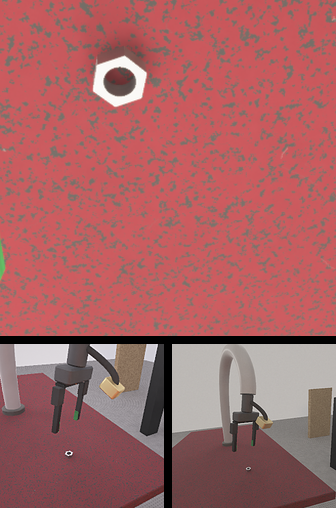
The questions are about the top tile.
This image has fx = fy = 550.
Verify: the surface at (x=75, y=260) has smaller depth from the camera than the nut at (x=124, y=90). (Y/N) N
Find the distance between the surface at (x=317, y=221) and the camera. 11.1 in
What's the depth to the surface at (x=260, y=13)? 8.5 in
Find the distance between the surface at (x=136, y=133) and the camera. 9.5 in
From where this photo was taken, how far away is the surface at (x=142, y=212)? 10.5 in
